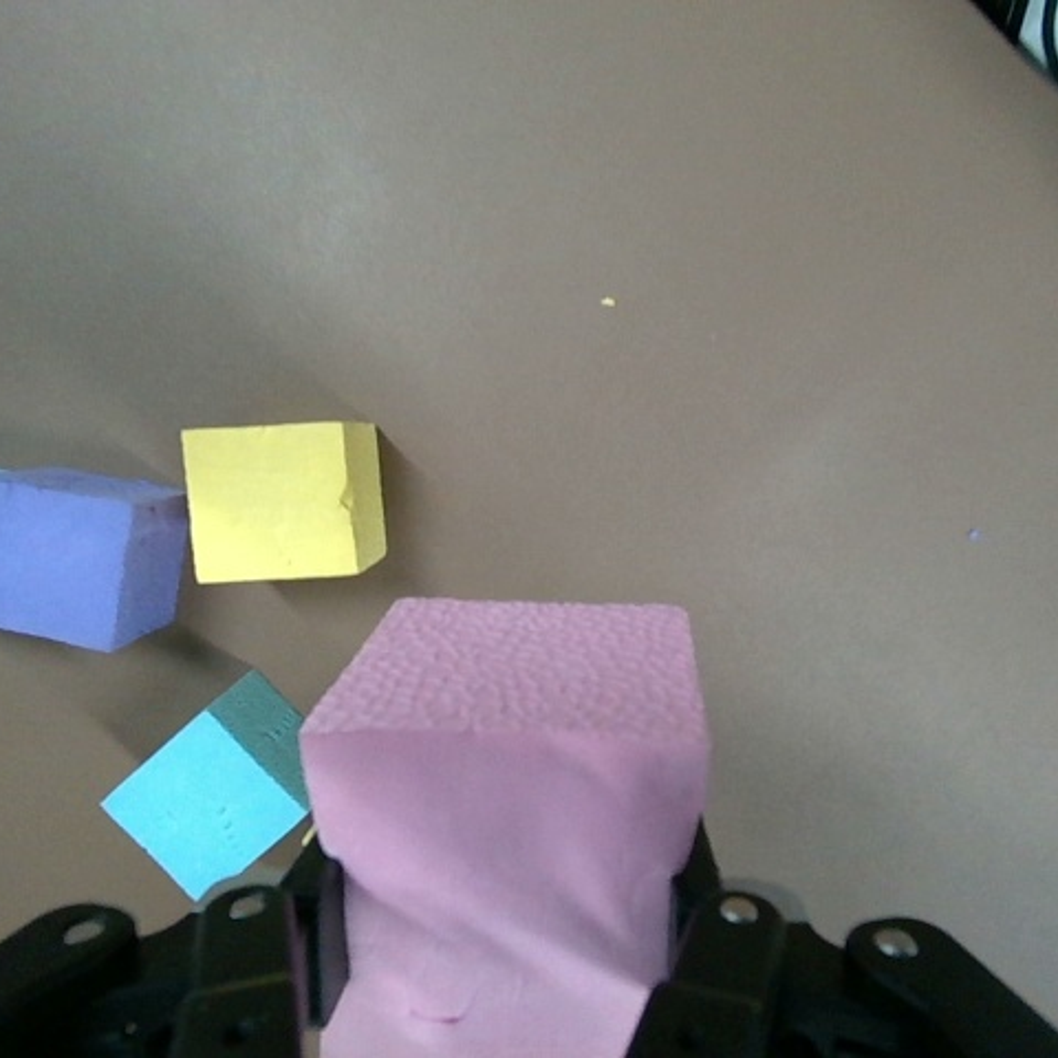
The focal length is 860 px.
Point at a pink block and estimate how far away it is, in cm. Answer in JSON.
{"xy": [503, 754], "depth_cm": 12.0}
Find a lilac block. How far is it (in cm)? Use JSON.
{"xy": [76, 552], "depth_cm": 32.5}
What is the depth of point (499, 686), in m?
0.133
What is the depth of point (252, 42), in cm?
35.8
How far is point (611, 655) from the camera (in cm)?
14.4
